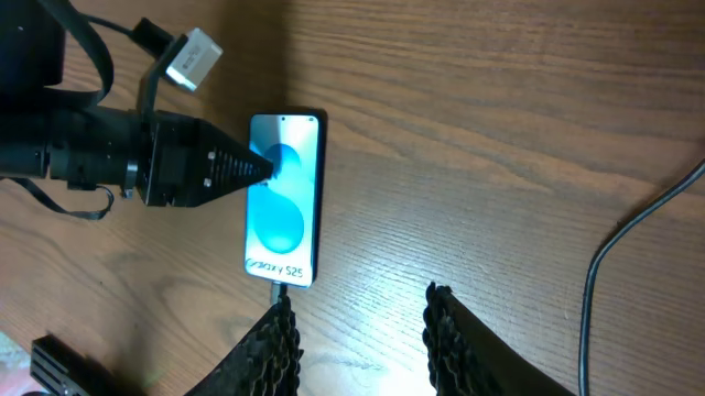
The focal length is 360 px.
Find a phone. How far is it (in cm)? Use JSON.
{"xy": [288, 132], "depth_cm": 32.3}
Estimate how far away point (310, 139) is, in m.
0.313
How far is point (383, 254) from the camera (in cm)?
30.0
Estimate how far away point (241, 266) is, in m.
0.370
